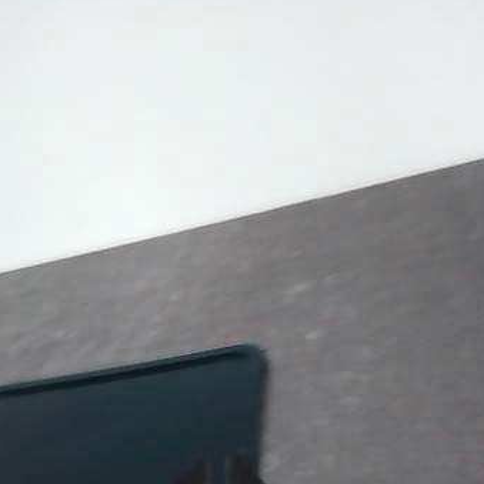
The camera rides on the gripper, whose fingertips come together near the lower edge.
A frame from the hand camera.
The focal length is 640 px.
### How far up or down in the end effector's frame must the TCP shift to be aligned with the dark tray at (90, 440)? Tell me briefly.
The gripper should go 182 mm down.

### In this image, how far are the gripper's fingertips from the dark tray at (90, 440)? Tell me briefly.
372 mm in a straight line.

